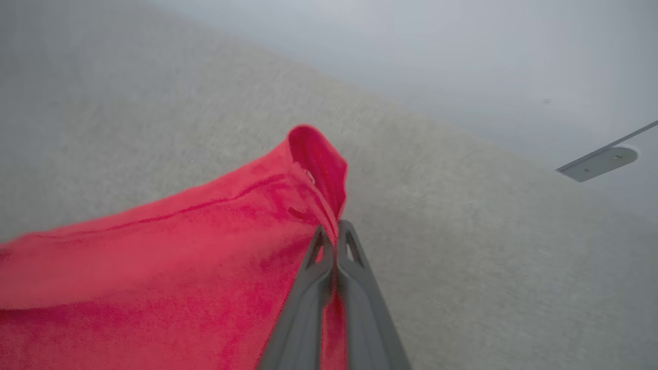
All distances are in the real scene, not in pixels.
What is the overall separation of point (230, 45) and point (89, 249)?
203mm

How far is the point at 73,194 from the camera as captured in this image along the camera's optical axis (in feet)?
0.572

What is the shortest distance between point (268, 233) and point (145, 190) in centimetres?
10.1

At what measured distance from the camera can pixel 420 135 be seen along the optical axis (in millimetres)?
223

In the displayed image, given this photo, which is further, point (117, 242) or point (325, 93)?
point (325, 93)

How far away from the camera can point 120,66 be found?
21.9 centimetres

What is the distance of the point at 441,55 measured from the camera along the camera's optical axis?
31.6 centimetres

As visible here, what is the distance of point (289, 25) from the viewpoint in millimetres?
358

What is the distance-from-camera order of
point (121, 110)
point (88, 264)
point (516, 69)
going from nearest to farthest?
point (88, 264) < point (121, 110) < point (516, 69)

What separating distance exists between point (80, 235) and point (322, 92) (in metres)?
0.206

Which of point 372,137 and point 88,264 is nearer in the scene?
point 88,264

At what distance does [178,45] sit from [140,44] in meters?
0.035

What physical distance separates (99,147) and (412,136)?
0.251m

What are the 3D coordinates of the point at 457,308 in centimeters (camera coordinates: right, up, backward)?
(9.0, -8.6, -17.6)

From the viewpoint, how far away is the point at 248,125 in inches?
8.18

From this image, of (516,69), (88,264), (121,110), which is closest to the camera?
(88,264)

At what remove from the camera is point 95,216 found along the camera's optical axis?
6.72 inches

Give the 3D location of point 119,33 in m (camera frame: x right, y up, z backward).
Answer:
(-0.204, 0.147, -0.234)

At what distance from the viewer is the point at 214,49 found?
237 mm

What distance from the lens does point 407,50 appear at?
32.8cm

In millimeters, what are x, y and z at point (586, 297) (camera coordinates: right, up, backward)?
(203, -89, -190)

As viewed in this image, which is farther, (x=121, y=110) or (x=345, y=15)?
(x=345, y=15)

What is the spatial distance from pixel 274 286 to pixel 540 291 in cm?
19.7
